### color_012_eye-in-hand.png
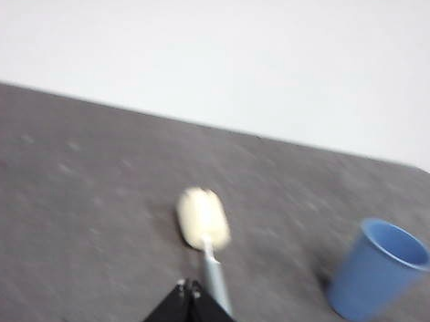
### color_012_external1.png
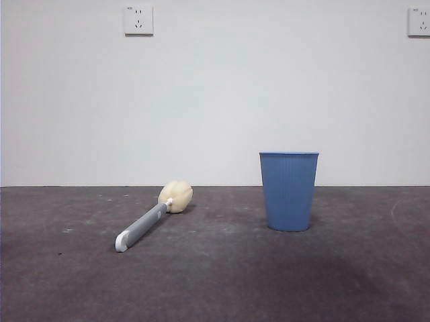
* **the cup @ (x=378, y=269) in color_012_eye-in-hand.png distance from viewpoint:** 442 millimetres
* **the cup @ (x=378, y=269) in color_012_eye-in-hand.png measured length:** 121 millimetres
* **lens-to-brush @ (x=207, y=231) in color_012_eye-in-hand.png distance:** 483 millimetres
